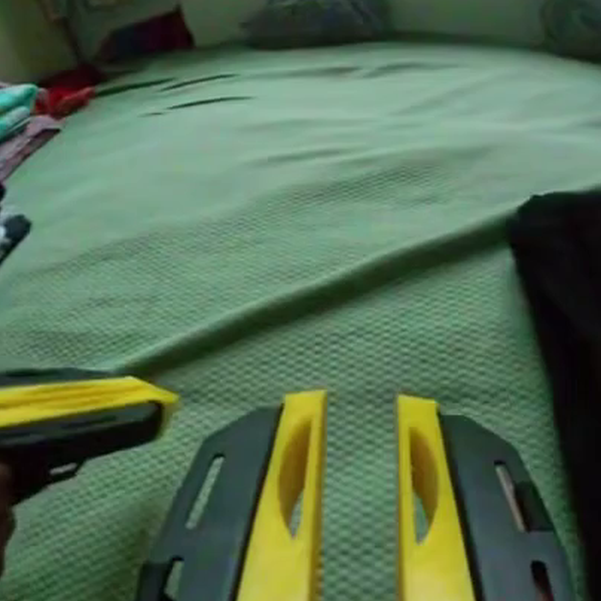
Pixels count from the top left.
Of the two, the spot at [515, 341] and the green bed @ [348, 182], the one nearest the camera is the spot at [515, 341].
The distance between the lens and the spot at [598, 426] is 208 mm.
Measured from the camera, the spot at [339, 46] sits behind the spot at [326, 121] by 573 mm.
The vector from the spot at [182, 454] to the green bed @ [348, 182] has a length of 389 mm.
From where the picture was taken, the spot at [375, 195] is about 517 mm away.
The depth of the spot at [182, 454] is 299 mm.
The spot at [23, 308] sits 461 mm from the camera.
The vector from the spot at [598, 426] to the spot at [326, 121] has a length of 665 mm.
